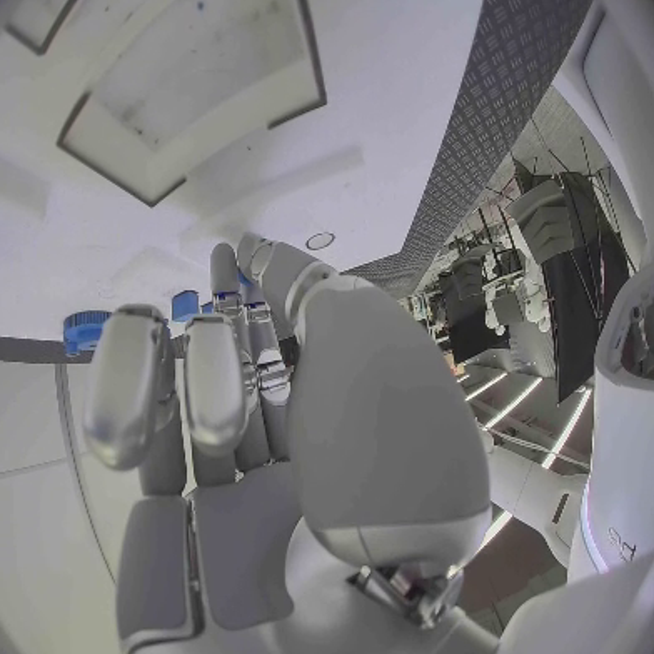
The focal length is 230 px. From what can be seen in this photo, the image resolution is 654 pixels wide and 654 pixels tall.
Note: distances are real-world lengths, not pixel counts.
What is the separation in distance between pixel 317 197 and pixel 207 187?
0.198ft

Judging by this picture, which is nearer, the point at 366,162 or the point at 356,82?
the point at 356,82

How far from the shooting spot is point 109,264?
9.6 centimetres

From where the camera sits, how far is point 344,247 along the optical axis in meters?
0.194

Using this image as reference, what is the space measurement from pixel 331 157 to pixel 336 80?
35mm

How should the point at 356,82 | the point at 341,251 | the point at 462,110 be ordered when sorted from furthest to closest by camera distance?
the point at 341,251
the point at 462,110
the point at 356,82

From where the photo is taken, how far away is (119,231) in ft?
0.263

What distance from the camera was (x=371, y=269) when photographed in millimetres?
288

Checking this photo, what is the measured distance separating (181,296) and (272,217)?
10.1cm

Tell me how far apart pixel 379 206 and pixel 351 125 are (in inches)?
2.88

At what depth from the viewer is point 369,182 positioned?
12.3cm

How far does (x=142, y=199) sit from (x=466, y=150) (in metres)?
0.175

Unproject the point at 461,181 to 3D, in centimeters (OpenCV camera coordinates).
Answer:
(10.7, -9.1, 14.6)

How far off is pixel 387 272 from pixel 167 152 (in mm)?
316

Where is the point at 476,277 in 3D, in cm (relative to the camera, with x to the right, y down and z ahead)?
(128.9, -33.3, 168.6)

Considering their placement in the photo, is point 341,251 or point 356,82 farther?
point 341,251

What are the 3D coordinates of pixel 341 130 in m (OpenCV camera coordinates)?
(0.007, -0.068, 0.083)

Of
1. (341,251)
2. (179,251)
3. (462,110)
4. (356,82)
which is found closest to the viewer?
(356,82)

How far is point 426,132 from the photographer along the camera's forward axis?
0.314ft

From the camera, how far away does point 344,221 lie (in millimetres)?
153

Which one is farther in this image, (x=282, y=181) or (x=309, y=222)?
(x=309, y=222)

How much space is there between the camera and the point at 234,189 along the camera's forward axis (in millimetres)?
94

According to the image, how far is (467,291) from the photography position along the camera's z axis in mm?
1697
